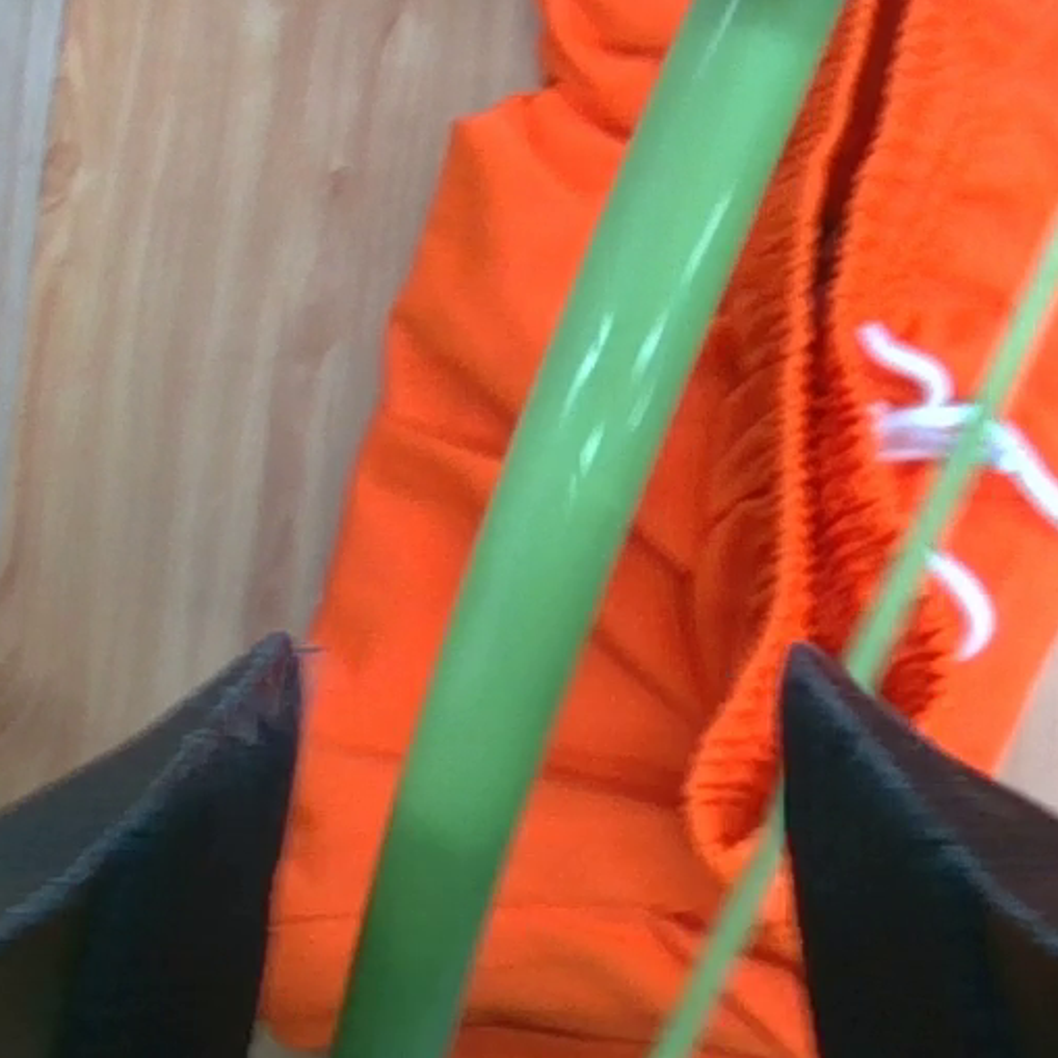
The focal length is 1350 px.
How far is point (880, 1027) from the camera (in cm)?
10.2
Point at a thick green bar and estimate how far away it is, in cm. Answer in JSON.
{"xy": [734, 82], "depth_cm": 10.2}
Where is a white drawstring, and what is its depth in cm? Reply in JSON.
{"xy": [917, 429], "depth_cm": 34.2}
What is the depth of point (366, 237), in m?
0.43
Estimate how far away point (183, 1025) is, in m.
0.10
